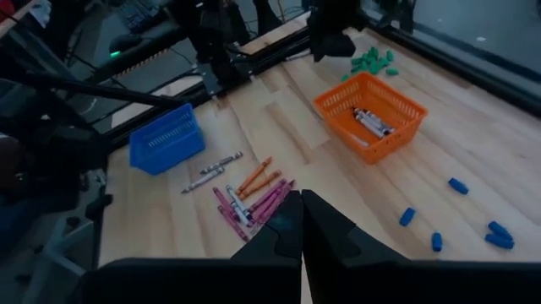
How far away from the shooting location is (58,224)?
5.632 ft

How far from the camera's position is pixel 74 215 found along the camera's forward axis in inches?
72.37

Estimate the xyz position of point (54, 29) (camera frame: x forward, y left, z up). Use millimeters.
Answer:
(3455, 2765, 1576)

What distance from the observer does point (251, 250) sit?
0.06 m

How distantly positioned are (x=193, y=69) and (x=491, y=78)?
71.2cm

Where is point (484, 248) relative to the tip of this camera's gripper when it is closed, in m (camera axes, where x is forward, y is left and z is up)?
(0.205, -0.234, -0.092)

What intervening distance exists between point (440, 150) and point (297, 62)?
1.310 feet

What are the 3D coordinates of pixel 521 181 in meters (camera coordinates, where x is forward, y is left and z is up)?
(0.346, -0.316, -0.036)

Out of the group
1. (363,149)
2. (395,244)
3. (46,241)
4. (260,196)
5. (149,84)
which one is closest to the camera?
(395,244)

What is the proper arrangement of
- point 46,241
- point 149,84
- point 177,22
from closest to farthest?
point 177,22, point 46,241, point 149,84

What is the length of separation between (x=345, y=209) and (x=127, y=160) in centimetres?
52.2

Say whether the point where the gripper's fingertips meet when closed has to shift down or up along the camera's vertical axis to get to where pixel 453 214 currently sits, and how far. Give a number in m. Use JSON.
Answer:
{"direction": "down", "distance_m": 0.059}

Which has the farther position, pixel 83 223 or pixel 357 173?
pixel 83 223

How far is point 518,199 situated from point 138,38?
3.564 ft

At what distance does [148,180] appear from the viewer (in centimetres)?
58.1

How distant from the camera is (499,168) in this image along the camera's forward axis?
0.36 meters

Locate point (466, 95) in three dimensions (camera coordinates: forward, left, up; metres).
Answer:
(0.458, -0.325, 0.098)

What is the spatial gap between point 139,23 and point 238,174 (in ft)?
2.79

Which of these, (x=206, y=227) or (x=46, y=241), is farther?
(x=46, y=241)

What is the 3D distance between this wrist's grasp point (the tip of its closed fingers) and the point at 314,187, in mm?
337

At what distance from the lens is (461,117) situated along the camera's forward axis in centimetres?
43.3

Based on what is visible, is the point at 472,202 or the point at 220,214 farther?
the point at 220,214

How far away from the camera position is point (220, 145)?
576 millimetres

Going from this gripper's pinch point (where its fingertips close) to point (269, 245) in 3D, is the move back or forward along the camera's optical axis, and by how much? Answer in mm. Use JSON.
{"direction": "back", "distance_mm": 46}

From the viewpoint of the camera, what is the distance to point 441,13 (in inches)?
82.71

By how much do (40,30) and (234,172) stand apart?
4.07 metres

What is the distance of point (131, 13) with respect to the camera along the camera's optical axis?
3.755ft
